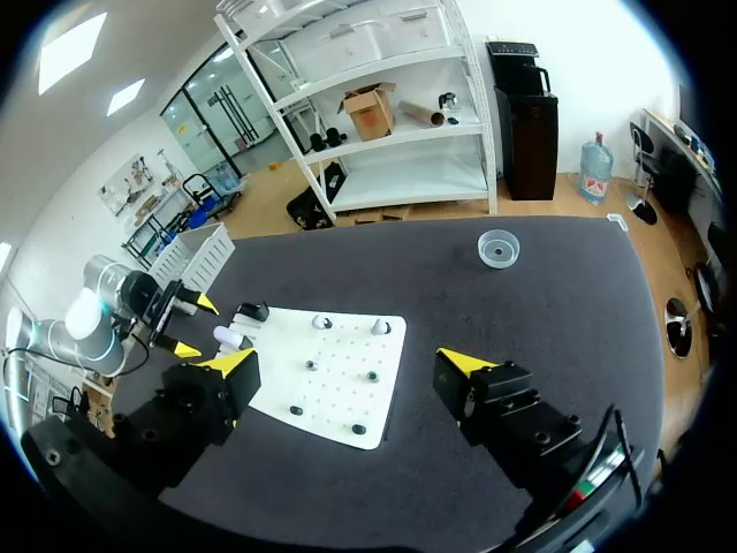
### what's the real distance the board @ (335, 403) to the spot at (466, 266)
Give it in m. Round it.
about 0.24 m

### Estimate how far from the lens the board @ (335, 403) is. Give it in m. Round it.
about 0.24 m

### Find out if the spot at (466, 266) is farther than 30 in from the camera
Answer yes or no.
no

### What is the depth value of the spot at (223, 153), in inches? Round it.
about 134 in

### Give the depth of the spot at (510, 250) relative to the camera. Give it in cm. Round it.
about 29 cm

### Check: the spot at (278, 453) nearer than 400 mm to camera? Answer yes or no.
yes

